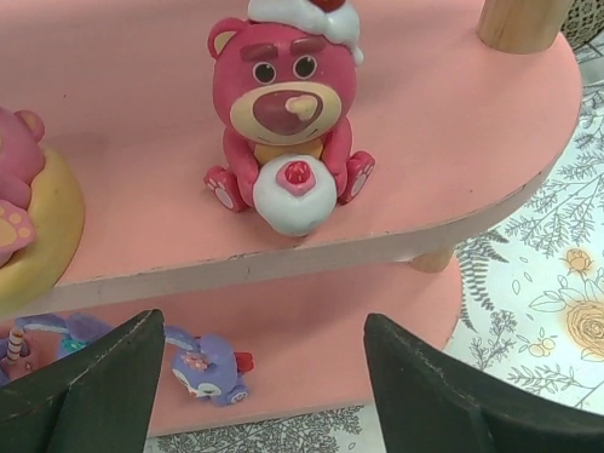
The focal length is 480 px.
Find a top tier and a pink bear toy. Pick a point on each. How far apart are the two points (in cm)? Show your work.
Top tier: at (461, 121), depth ≈ 16.4 cm
Pink bear toy: at (283, 79), depth ≈ 11.1 cm
Gap in the image plane ≈ 6.4 cm
Depth gap = 16.4 - 11.1 = 5.3 cm
Total distance = √(gap in the image plane² + depth gap²) = √(6.4² + 5.3²) = 8.3 cm
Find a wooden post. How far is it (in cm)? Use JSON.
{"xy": [528, 4], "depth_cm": 16.9}
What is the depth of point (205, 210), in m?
0.150
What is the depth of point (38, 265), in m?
0.130
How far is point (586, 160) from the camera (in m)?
0.405
